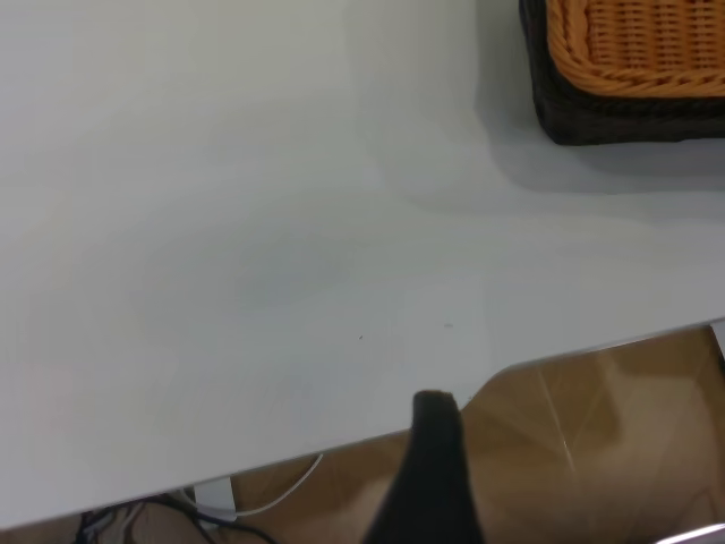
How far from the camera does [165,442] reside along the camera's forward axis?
442mm

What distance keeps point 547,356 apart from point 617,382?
94.4 centimetres

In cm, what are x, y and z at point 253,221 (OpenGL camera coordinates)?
(-8.3, 4.2, -49.3)

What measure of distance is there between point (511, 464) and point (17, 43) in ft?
3.437

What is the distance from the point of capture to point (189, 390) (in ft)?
1.487

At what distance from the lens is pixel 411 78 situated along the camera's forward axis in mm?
537

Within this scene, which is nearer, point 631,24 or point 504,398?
point 631,24

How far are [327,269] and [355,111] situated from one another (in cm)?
12.8

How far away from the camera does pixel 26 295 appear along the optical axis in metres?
0.468

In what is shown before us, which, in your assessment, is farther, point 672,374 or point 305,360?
point 672,374

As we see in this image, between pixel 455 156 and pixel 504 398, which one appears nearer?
pixel 455 156

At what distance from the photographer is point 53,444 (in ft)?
1.440

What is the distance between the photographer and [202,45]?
53.7 cm

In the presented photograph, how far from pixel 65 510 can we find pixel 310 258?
22.0 centimetres

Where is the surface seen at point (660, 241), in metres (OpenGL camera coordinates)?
(0.209, 0.028, -0.503)

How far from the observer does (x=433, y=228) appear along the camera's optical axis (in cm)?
49.8

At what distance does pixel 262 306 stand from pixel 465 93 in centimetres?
22.7

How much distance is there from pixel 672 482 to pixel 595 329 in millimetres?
948

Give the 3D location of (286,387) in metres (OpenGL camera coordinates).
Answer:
(-0.055, -0.070, -0.457)

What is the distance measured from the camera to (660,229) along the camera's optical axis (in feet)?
1.659

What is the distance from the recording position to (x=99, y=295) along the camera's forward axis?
1.545ft
